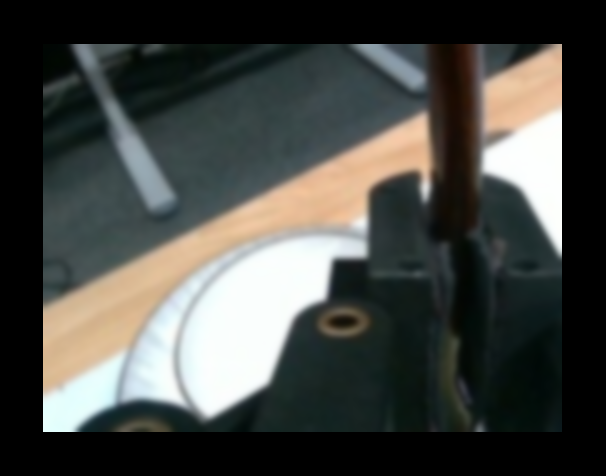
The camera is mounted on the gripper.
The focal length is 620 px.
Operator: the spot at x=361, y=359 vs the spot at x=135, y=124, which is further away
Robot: The spot at x=135, y=124
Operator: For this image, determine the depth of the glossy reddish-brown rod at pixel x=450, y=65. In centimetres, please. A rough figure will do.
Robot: ~7 centimeters
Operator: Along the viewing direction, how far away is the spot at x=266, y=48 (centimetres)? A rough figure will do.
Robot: ~201 centimeters
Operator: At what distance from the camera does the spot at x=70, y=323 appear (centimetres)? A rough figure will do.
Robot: ~44 centimeters
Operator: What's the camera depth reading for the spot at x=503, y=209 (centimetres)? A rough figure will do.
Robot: ~9 centimeters
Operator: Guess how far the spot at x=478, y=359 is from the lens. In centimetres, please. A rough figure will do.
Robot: ~8 centimeters
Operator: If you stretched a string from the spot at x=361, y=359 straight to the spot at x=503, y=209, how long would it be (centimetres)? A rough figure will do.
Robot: ~4 centimeters
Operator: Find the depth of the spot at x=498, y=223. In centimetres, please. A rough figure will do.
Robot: ~9 centimeters
